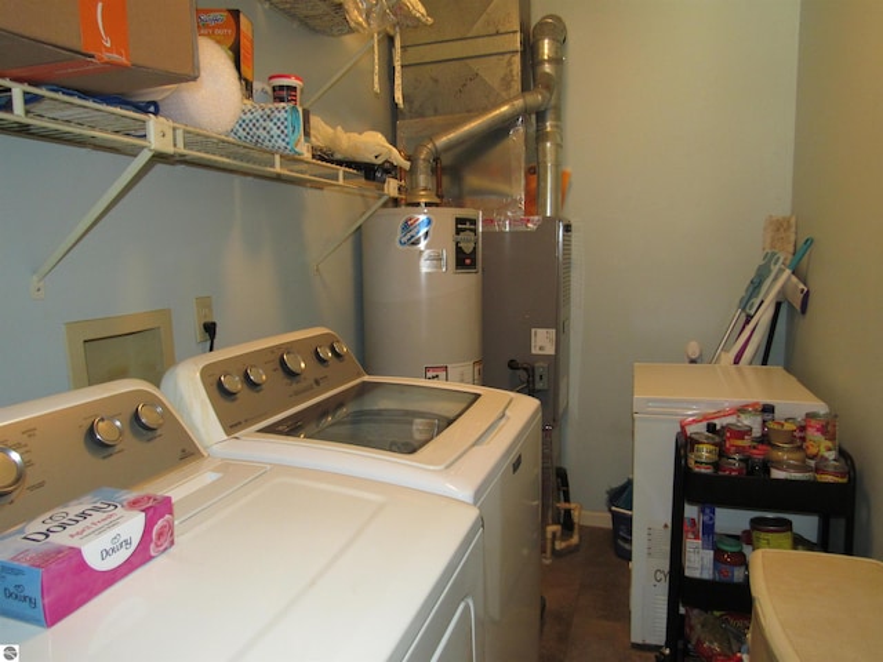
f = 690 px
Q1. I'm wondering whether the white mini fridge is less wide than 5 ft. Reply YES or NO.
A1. YES

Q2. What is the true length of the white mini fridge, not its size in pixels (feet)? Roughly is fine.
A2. The overall length of the white mini fridge works out to 3 ft.

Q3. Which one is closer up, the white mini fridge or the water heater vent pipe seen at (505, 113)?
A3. The nearer to the camera, of the white mini fridge and the water heater vent pipe seen at (505, 113), is the white mini fridge.

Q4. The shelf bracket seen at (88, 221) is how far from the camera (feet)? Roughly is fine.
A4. As far as I can tell, the shelf bracket seen at (88, 221) is 5 ft from the camera.

